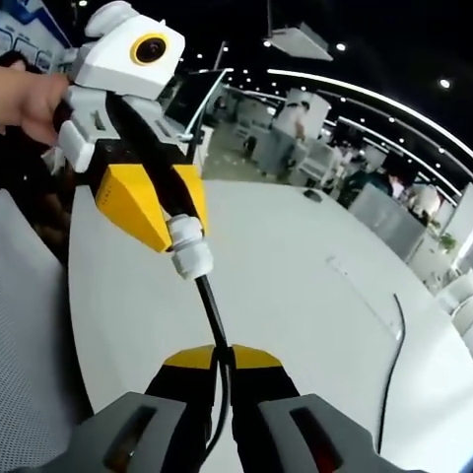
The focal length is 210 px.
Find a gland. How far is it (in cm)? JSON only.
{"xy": [188, 249], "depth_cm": 10.1}
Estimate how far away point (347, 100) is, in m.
3.235
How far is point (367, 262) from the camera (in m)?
0.574
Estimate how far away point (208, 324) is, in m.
0.285
